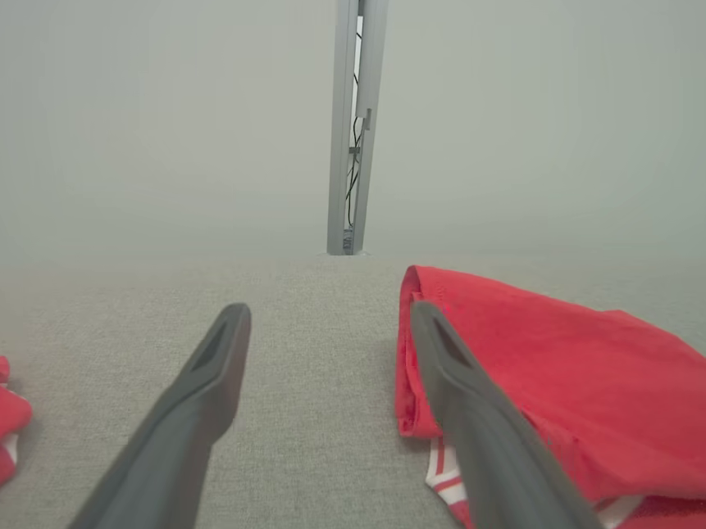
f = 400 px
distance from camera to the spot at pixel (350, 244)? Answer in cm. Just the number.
78.8

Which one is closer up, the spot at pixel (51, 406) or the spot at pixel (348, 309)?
spot at pixel (51, 406)

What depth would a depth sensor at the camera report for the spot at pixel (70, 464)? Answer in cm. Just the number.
19.8

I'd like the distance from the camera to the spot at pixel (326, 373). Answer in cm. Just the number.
27.3

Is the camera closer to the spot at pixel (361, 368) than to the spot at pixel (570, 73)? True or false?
True.

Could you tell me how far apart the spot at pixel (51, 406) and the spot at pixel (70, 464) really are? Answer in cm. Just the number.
5.1

